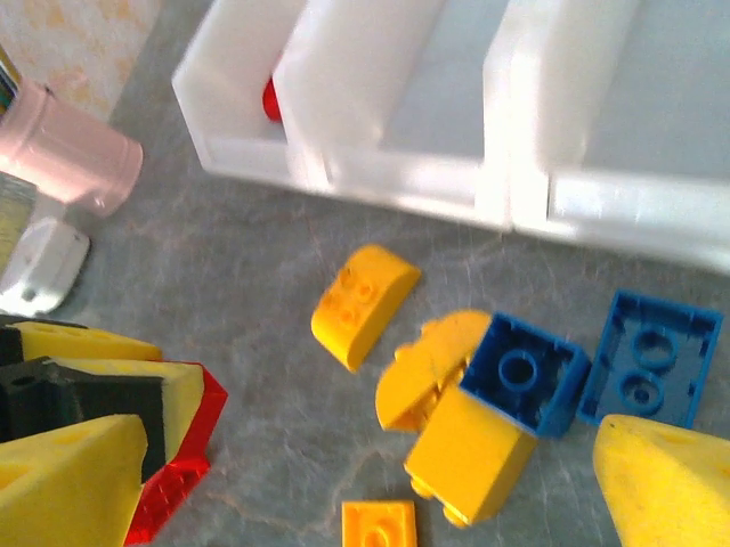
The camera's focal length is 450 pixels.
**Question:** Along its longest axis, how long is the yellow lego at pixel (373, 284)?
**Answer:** Around 5.9 centimetres.

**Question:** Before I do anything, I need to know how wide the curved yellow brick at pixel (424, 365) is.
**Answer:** Around 2.5 centimetres.

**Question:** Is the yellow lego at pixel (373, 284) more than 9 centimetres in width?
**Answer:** No.

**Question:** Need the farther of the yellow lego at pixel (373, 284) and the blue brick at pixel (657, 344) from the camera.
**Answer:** The yellow lego.

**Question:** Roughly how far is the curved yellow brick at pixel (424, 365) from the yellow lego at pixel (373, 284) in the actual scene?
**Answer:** Around 5.6 centimetres.

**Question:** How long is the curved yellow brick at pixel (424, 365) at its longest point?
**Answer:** Around 5.9 centimetres.

